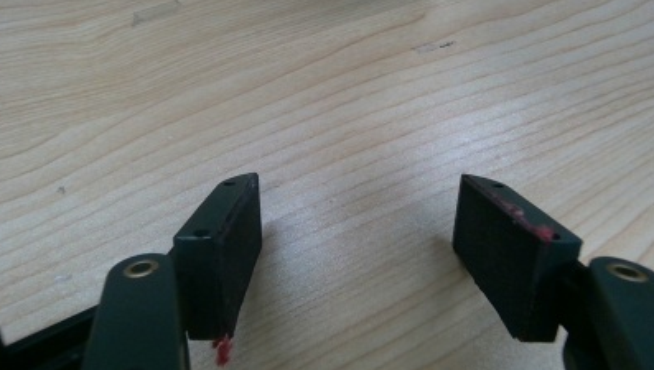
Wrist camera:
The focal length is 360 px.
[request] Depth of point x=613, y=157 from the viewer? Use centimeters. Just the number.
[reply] 12.4
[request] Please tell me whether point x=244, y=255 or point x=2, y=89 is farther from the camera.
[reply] point x=2, y=89
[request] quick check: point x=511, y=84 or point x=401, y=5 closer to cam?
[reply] point x=511, y=84
